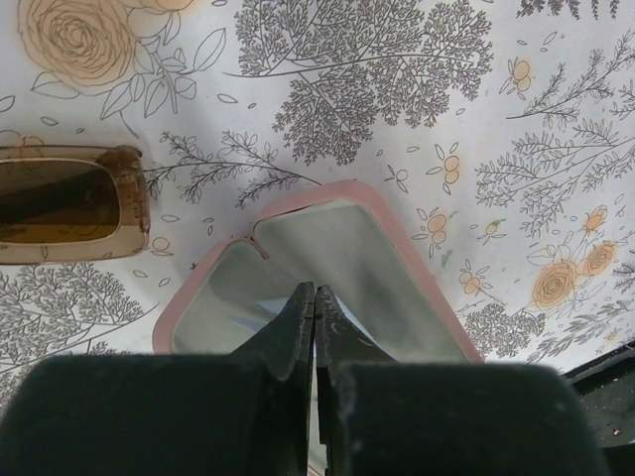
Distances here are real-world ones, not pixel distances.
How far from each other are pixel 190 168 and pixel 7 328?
0.118 m

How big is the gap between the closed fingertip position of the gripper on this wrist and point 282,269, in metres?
0.069

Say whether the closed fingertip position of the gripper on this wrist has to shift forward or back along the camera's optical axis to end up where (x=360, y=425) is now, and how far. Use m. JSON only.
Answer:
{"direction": "back", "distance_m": 0.117}

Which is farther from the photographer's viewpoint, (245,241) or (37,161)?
(245,241)

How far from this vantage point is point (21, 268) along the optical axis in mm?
175

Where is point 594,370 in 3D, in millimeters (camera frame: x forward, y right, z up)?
(362, 261, -122)

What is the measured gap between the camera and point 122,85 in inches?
6.24

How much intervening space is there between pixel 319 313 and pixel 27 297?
15.6 centimetres

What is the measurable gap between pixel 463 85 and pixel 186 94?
14.0 centimetres

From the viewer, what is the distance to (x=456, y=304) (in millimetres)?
268

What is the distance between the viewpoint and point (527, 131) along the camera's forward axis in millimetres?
227

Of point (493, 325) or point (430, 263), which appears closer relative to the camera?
point (430, 263)

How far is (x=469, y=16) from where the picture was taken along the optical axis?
0.189m

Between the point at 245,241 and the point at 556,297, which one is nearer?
the point at 245,241

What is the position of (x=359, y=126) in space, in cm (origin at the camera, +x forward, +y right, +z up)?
(19.5, 2.1, 5.8)

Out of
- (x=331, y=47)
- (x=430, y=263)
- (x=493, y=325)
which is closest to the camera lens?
(x=331, y=47)

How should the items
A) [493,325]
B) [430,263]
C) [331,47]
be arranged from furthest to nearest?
[493,325] → [430,263] → [331,47]

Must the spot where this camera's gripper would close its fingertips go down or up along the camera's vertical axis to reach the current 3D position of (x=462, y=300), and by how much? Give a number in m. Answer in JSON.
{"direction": "down", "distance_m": 0.022}

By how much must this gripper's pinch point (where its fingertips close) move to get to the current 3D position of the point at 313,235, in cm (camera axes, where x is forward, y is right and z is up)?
(5.4, -0.1, 2.2)

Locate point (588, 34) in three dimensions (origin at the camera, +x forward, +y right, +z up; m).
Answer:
(0.213, 0.150, 0.115)

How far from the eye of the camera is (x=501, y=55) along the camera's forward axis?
20.3 cm

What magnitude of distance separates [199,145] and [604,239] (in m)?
0.294

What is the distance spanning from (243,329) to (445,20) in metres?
0.195

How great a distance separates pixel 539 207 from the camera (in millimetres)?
254

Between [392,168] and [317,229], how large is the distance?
5.4 centimetres

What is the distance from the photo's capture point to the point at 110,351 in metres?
0.205

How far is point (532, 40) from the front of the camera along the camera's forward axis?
204mm
